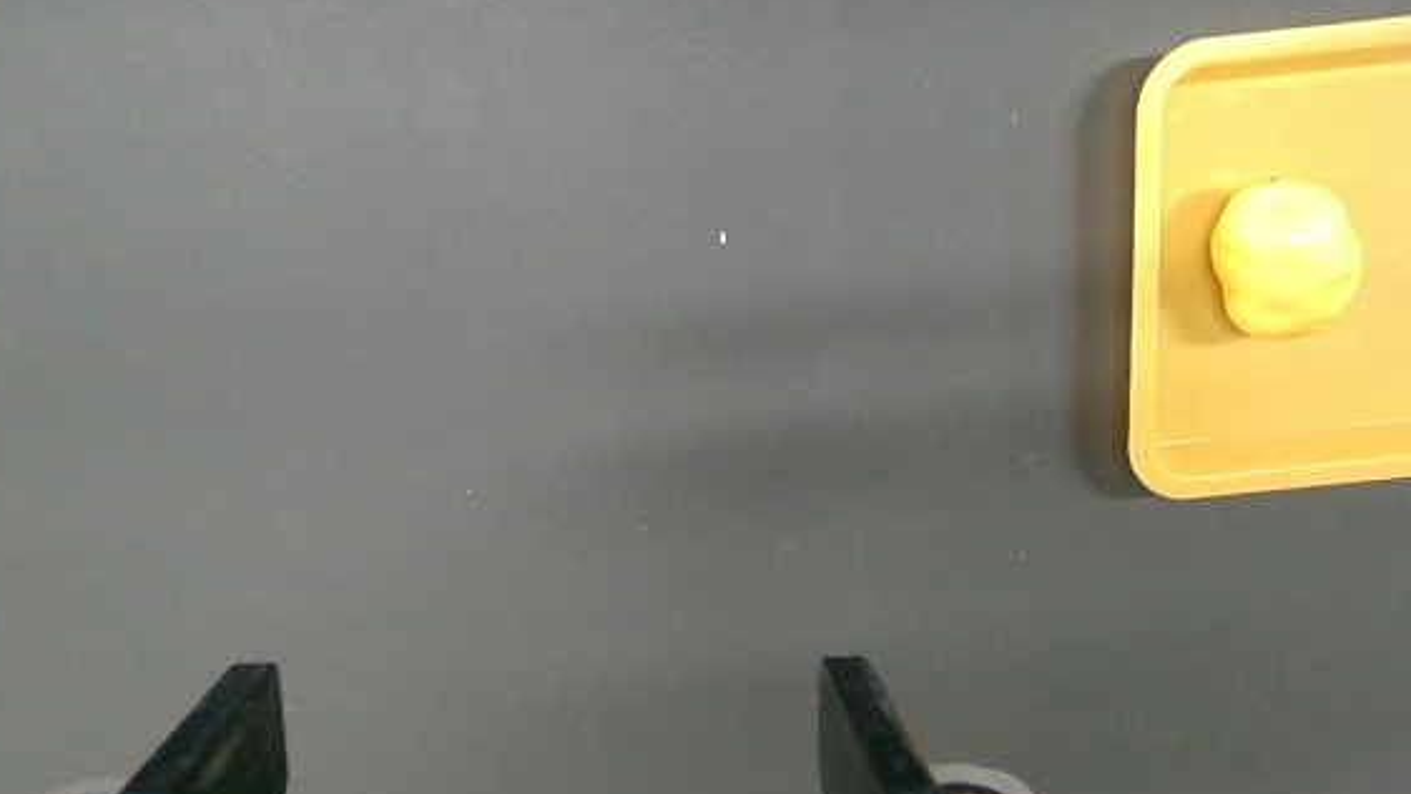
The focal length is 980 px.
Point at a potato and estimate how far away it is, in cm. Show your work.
Pixel: (1284, 257)
Opposite edges: (1264, 182), (1309, 333)
Size in the image = sqrt((1309 - 1264)^2 + (333 - 182)^2) = 158 px
Actual size: about 8.8 cm
Distance = focal length * actual size / size in the image = 980 * 8.8 / 158 = 54.6 cm
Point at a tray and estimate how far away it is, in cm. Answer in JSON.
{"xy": [1173, 458], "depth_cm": 59.0}
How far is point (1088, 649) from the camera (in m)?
0.624
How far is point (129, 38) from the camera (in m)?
0.540
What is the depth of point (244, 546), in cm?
60.8
